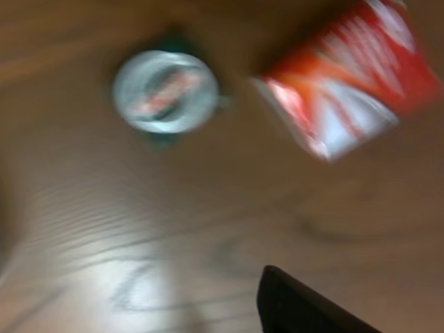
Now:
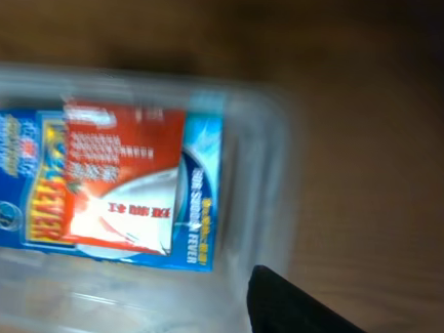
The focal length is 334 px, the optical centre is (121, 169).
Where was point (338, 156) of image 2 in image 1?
[39, 166]
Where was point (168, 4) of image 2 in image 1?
out of view
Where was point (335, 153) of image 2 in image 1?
[35, 164]
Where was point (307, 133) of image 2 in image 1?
[9, 158]
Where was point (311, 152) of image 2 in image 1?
[19, 171]
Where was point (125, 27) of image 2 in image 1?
out of view
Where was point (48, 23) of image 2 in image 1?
out of view
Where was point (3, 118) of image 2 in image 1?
out of view
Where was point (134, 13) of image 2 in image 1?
out of view
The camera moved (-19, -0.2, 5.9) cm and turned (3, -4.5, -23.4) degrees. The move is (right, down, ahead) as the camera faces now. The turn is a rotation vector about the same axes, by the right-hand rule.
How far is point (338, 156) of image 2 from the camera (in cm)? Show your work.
Same point in image 1: (39, 166)
Lens distortion: small
With the camera's turn undone = (39, 166) rotated by (-3, 4.5, 23.4) degrees = (70, 156)
Shift in x = 70 − 338 = -268 px
Pixels from centre = 70 − 121 = -51 px
Depth = (focal length × move right − pixels from centre × move ahead) ÷ shift = (334 × (-19) − (-51) × 5.9) ÷ (-268) = (-6346 − (-300.9)) ÷ (-268) = -6045.1 ÷ (-268) = 22.6 cm
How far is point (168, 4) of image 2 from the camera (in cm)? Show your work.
Same point in image 1: out of view, so can't triangulate
Depth by eye ≈ 23.5 cm
